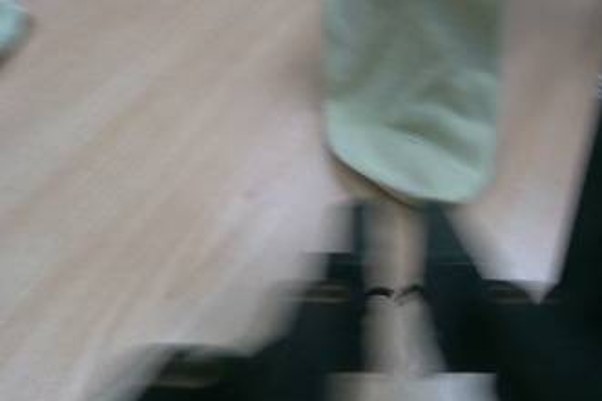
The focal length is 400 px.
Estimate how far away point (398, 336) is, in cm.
13.2
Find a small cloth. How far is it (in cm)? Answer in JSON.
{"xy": [413, 50], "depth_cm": 16.8}
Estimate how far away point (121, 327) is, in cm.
13.8
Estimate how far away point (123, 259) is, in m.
0.15
